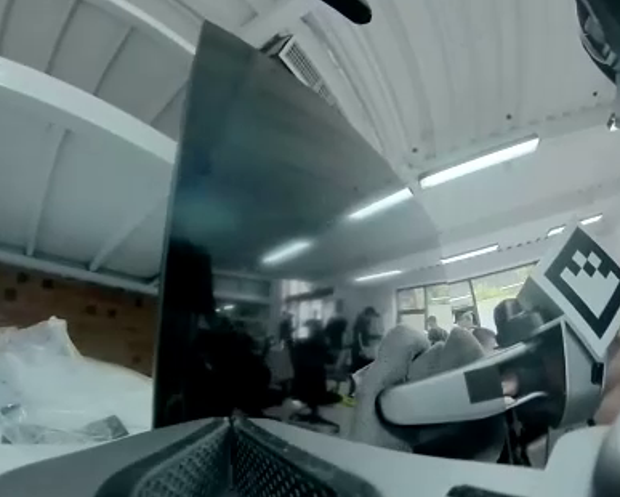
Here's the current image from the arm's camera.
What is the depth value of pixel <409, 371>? 6.7 in
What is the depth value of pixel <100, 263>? 22.4 in
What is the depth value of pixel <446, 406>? 5.3 in
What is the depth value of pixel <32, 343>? 6.5 in
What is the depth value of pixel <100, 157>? 11.6 in
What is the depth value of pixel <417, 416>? 5.4 in
